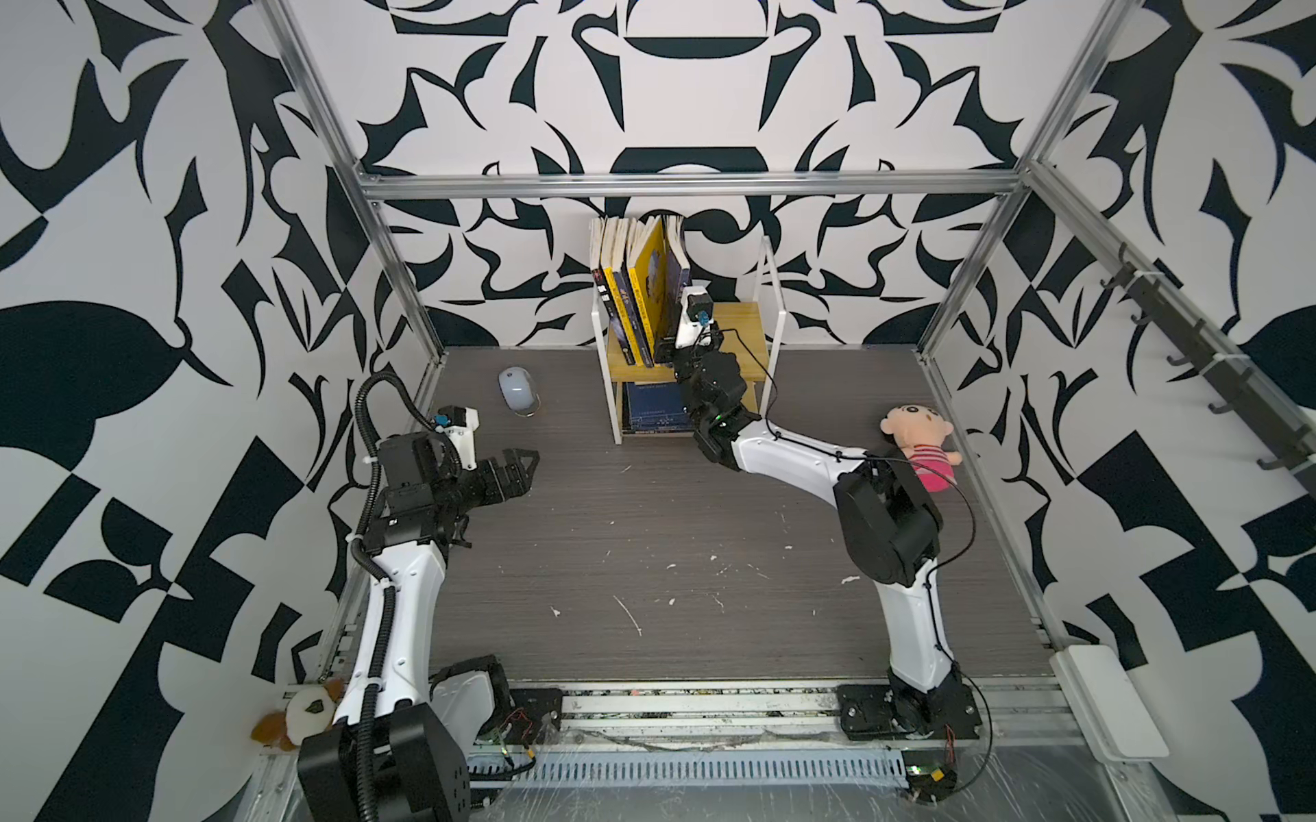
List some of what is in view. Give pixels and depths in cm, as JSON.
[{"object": "black barcode book on shelf", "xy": [602, 279], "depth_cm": 78.3}]
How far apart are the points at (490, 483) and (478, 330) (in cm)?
63.5
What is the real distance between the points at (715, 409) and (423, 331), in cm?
82.1
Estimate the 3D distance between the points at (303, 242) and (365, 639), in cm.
68.3
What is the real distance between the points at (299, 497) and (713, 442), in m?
0.654
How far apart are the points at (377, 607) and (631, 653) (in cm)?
44.4
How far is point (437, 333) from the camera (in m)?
1.252
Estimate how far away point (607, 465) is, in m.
1.043
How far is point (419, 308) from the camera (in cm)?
117.4
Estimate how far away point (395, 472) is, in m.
0.606
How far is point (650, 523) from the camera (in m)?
0.960
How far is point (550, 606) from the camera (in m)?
0.861
